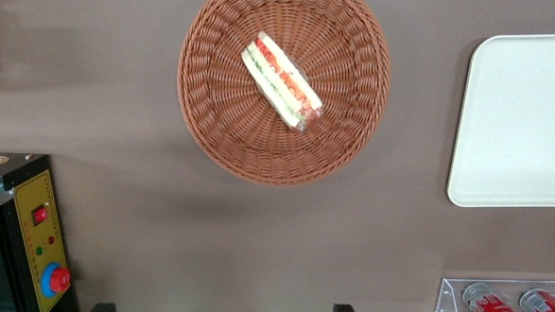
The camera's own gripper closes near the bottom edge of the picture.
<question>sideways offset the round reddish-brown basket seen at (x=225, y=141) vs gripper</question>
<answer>Looks like 1.2 in to the left.</answer>
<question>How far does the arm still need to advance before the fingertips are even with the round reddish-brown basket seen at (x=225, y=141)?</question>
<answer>Around 16.7 in forward.</answer>
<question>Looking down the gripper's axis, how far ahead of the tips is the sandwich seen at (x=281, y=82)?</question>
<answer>13.1 in along the approach axis.</answer>
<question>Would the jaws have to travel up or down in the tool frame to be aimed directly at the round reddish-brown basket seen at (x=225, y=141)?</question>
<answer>Go up.</answer>
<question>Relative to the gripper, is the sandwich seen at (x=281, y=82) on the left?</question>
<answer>Nope</answer>
